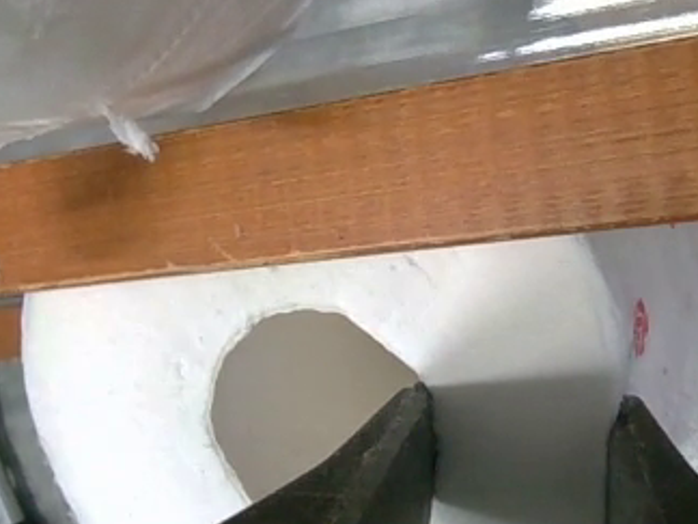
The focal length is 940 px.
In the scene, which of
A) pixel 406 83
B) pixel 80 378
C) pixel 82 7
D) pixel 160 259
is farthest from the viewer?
pixel 80 378

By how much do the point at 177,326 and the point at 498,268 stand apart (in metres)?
0.055

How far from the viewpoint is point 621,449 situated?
111mm

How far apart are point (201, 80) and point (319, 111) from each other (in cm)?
1.5

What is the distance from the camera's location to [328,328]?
15.4 centimetres

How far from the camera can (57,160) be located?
149 millimetres

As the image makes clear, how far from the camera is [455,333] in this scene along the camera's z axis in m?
0.136

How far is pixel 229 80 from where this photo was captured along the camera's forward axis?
5.01 inches

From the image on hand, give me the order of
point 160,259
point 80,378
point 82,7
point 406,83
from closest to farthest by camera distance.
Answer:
point 82,7 → point 406,83 → point 160,259 → point 80,378

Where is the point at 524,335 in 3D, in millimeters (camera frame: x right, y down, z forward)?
(25, 10, 132)

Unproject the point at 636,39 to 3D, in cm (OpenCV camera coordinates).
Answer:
(3.1, -2.4, 9.9)

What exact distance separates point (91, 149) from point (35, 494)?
0.321 meters

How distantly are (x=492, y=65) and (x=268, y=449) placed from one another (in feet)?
0.261

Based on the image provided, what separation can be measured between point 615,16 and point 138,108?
5.9 cm

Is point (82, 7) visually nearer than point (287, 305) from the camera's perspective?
Yes

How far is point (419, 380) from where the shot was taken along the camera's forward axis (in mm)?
147

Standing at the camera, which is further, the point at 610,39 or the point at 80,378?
the point at 80,378

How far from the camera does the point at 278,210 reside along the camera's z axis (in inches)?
5.03

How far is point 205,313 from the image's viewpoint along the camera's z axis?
0.505 feet

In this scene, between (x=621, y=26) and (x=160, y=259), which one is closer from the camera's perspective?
(x=621, y=26)

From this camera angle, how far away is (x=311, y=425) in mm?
157

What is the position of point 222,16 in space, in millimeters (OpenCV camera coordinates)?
(-14, -28, 114)

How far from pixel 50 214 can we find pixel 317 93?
0.163 ft
